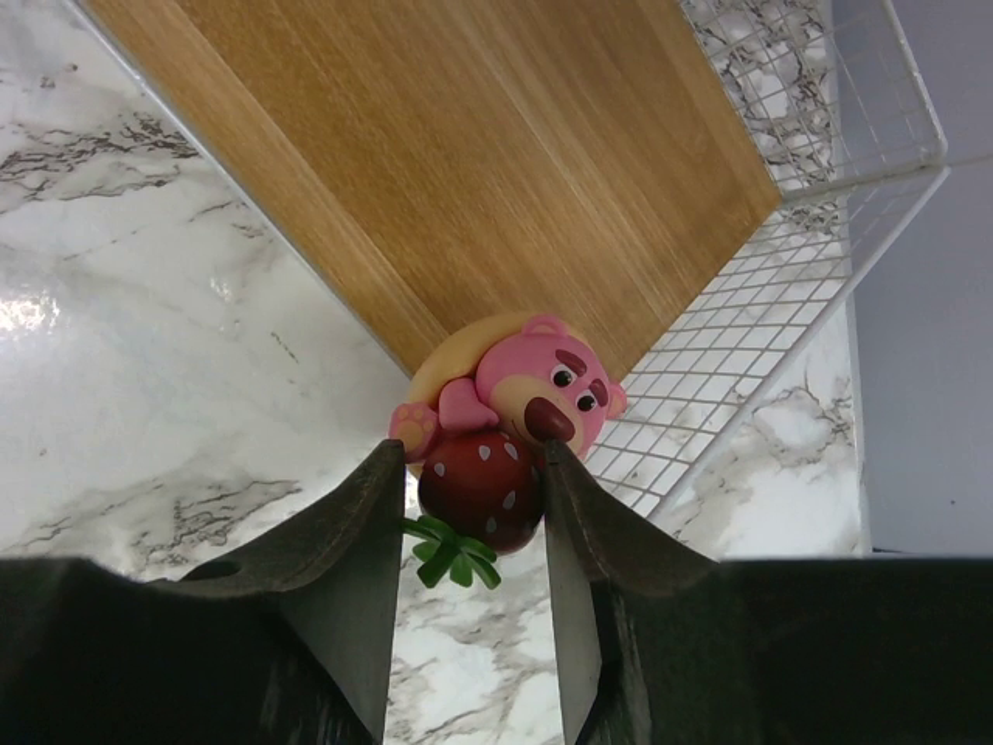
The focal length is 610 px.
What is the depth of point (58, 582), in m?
0.035
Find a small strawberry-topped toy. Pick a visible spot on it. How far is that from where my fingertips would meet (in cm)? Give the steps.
Where the fingertips would meet: pixel (475, 456), depth ≈ 14.9 cm
Small strawberry-topped toy: pixel (512, 384), depth ≈ 14.8 cm
Ahead = object depth − fingertip depth = 14.8 − 14.9 = -0.1 cm
Right of the fingertips ≈ 0.9 cm
Down from the fingertips ≈ -1.8 cm
Distance = √(ahead² + right² + down²) = √((-0.1)² + 0.9² + (-1.8)²) = 2.0 cm
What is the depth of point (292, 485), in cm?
21.0
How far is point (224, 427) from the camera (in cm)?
20.0
